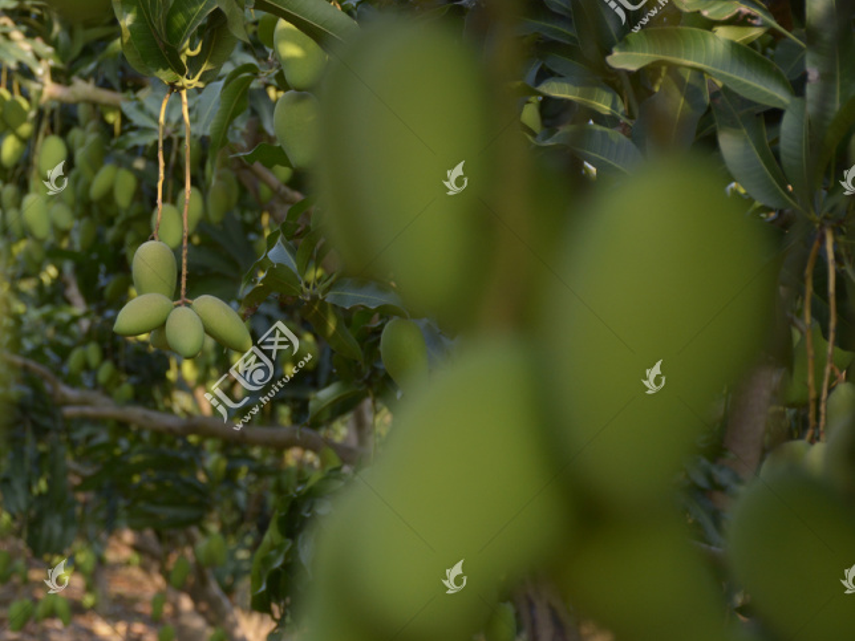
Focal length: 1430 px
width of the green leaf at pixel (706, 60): 0.05 metres.
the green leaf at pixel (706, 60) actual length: 0.22 metres.
